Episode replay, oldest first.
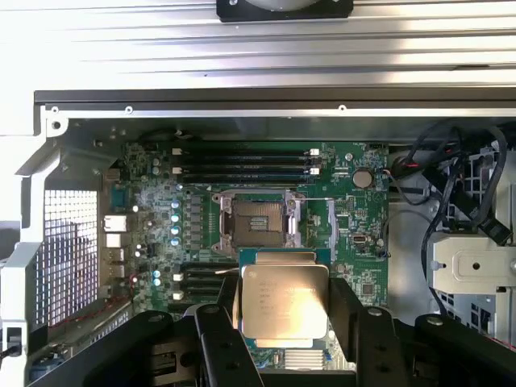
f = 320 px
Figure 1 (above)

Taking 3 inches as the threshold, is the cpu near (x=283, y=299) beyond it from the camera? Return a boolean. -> true
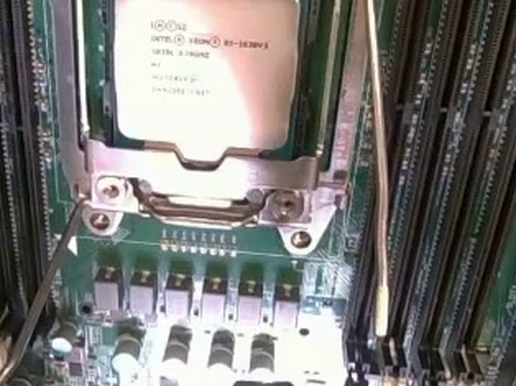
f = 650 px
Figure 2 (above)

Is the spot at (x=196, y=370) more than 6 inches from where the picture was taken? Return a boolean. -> true
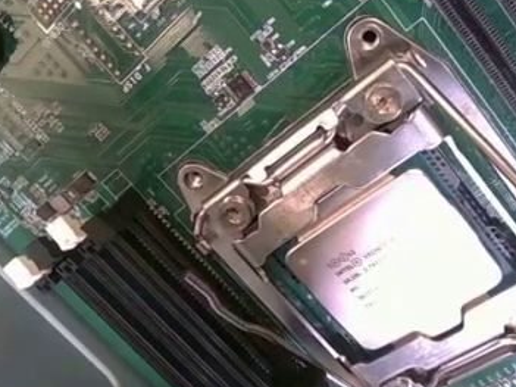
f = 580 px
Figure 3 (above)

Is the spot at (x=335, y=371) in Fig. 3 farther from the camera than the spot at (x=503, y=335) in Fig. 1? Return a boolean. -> false
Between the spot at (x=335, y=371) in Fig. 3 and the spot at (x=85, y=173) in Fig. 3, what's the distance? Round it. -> 4 inches
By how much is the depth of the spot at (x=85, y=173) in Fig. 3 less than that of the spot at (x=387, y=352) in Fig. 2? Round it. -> 1 inch
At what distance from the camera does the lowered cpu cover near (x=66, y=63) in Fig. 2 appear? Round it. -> 6 inches
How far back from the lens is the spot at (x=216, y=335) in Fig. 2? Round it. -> 8 inches
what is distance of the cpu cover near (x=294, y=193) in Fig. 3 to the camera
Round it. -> 6 inches
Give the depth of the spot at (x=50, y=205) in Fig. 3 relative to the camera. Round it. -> 6 inches
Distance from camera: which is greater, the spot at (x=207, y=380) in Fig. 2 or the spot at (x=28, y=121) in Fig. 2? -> the spot at (x=207, y=380) in Fig. 2
